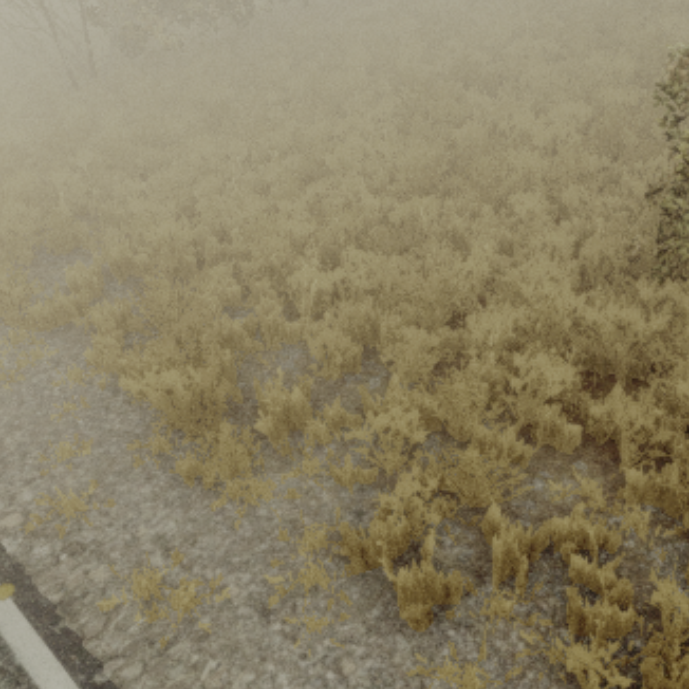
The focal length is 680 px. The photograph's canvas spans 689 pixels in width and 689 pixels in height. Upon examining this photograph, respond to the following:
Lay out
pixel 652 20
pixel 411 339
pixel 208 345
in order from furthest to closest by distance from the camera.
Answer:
pixel 652 20
pixel 208 345
pixel 411 339

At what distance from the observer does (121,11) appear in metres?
15.6

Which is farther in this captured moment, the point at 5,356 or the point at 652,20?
the point at 652,20

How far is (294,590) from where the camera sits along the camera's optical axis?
4.33m

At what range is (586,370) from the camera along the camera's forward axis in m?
6.11

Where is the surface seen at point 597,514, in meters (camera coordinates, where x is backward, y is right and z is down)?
(-4.52, 1.75, 1.19)

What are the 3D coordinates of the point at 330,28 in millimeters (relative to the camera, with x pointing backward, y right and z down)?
(-17888, -315, -7597)

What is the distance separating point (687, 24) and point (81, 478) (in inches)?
510

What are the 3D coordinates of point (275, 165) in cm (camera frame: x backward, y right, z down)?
(-1023, -98, -249)

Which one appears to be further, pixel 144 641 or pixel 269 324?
pixel 269 324

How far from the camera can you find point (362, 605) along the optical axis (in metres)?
4.16

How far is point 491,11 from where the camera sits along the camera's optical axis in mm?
16987

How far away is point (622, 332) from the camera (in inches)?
225

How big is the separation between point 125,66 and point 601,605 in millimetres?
15923

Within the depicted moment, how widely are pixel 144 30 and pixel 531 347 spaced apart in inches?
550

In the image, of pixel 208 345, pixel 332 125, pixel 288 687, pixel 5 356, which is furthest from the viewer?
pixel 332 125

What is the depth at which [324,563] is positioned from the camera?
4.49 m

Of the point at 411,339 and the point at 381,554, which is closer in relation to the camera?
the point at 381,554

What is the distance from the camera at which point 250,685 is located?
12.5 ft

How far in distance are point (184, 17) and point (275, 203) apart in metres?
10.2

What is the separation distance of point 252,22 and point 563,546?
58.2 ft

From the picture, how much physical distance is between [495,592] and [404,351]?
8.27 feet

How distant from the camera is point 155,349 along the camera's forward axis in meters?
6.28
